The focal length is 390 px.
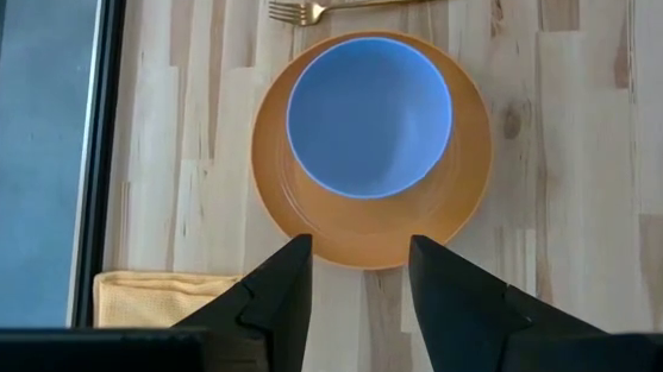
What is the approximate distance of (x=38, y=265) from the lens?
146.8cm

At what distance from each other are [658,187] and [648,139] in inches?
1.91

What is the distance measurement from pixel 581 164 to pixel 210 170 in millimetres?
407

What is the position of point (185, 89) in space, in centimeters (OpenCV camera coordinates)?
(-18.2, -12.0, 47.9)

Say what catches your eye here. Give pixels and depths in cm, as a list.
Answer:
- yellow cloth (163, 297): 43.3 cm

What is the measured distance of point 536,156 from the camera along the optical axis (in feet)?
1.309

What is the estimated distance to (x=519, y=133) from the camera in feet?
1.326

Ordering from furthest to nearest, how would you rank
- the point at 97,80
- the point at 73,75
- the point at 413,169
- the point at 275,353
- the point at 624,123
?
the point at 73,75 > the point at 97,80 > the point at 624,123 > the point at 413,169 > the point at 275,353

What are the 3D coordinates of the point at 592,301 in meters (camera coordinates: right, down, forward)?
(0.257, 0.114, 0.375)

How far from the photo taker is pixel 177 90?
48.0cm

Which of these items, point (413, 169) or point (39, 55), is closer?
point (413, 169)

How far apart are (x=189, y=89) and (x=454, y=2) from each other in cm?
32.8

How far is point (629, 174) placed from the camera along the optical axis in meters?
0.382

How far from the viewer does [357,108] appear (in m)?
0.394

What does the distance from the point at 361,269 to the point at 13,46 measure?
1.925 metres

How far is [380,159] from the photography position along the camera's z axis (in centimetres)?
38.8

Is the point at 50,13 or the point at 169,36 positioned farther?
the point at 50,13

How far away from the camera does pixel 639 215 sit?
376 millimetres
